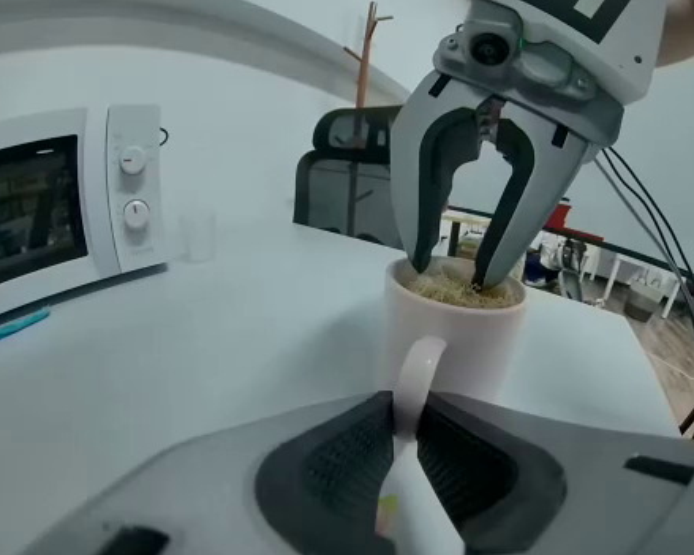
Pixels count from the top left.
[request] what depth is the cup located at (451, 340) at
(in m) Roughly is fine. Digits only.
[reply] 0.10
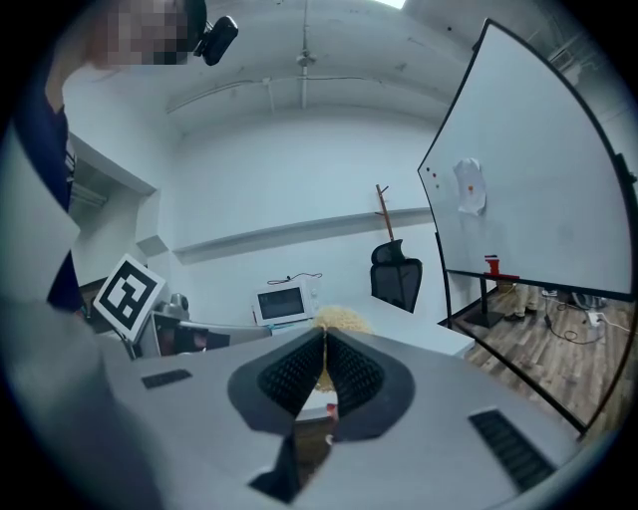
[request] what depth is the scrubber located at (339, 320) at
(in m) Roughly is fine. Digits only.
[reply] 0.11
